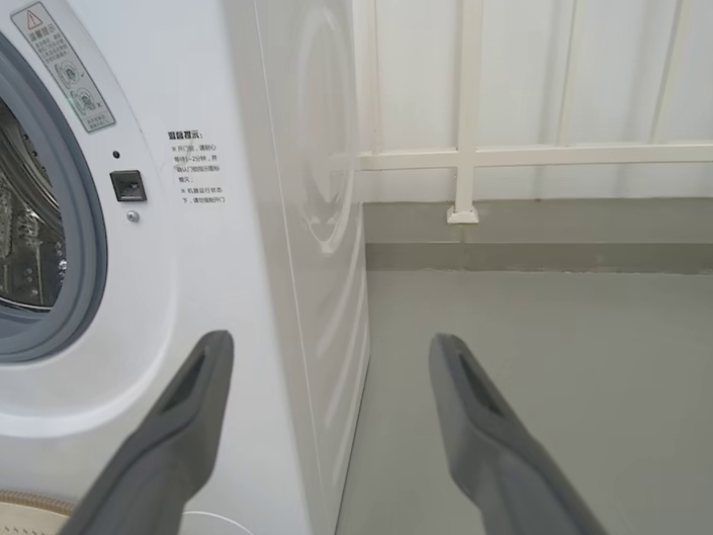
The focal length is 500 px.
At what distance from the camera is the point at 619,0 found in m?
0.983

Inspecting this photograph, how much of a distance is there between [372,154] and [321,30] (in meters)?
0.663

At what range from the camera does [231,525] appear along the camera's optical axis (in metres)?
0.481

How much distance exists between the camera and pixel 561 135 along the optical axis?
108.8 centimetres

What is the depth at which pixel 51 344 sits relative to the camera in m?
0.420

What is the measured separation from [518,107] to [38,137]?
0.989 meters

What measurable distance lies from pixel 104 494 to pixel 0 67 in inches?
13.87

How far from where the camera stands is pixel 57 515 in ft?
1.571

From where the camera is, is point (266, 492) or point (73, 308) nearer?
point (73, 308)

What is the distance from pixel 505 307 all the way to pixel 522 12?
59.0 cm

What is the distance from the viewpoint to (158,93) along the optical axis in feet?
0.921

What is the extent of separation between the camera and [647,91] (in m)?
1.053

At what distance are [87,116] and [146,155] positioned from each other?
0.046m

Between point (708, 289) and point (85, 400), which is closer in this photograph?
point (85, 400)

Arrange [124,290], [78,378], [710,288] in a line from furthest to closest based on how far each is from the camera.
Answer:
[710,288] > [78,378] > [124,290]

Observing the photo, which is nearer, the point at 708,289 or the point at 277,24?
the point at 277,24

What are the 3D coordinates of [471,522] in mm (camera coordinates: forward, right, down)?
(596, 136, 302)

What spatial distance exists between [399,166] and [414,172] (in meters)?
0.104

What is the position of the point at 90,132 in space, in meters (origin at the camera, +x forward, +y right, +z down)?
(0.319, -0.180, -0.091)

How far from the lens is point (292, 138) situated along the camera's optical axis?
37.7cm

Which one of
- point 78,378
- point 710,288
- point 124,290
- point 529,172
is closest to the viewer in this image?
point 124,290

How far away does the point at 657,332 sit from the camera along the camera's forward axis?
0.888 metres

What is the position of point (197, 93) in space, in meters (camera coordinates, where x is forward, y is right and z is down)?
(0.279, -0.092, -0.101)
